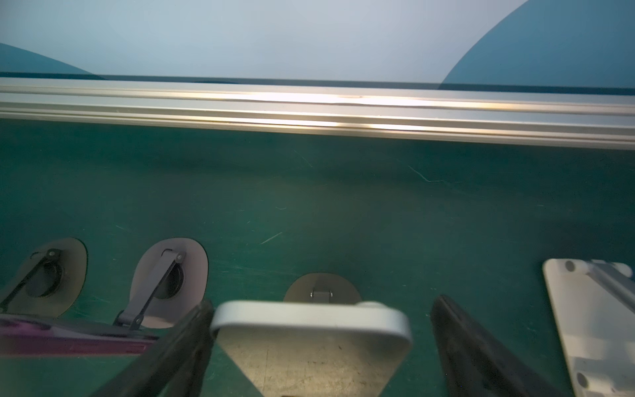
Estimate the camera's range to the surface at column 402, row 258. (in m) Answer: 0.232 metres.
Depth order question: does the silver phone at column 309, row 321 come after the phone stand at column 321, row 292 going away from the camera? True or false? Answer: False.
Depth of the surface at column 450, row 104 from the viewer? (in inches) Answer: 7.5 inches.
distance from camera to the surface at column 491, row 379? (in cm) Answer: 6.4 centimetres.
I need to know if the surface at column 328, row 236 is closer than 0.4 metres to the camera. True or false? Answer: True.
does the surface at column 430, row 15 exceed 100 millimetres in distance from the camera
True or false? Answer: True.
